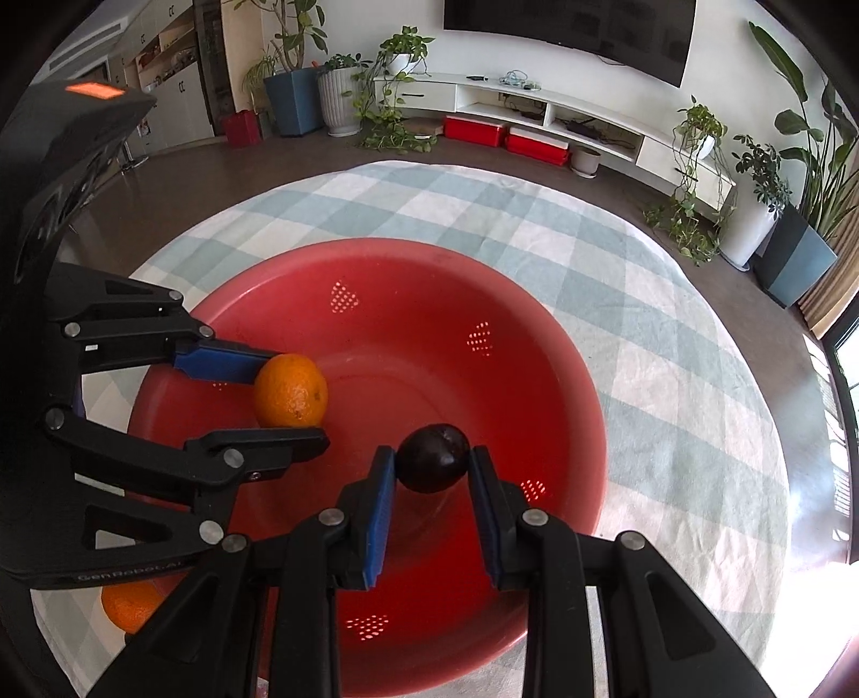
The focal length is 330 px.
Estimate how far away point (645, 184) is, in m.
1.47
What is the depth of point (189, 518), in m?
0.06
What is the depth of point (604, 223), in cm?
29.2
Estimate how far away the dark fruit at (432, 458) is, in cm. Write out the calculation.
True size ≈ 2.5 cm
Endpoints: (432, 424), (432, 492)
Size in pixels = 492 − 424 = 68 px
Distance from the camera = focal length × true size ÷ size in pixels = 330 × 2.5 ÷ 68 = 12.1 cm
